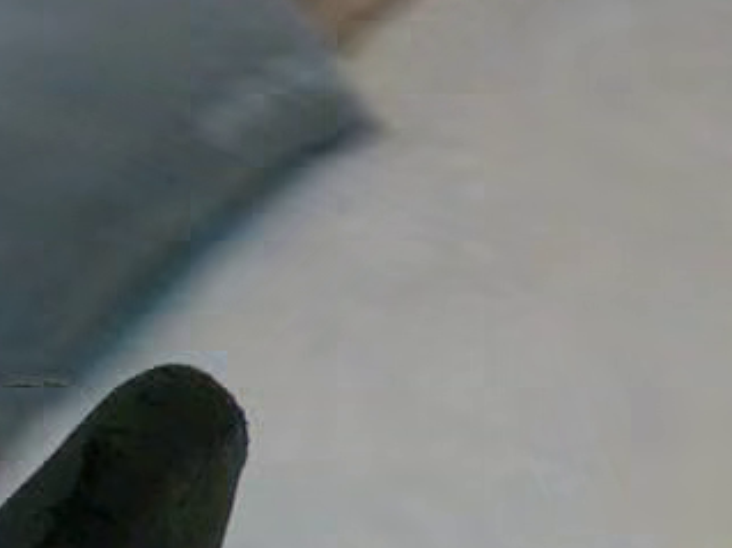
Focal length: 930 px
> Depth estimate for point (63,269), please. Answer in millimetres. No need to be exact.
504 mm
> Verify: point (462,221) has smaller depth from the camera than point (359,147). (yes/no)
yes
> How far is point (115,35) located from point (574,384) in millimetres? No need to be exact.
326 mm
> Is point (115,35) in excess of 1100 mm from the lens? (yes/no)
no
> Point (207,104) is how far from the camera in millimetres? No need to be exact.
574 mm
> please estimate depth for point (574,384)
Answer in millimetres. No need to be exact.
424 mm
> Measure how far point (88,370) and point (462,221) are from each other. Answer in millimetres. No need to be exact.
229 mm
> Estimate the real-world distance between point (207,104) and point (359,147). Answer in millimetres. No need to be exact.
142 mm
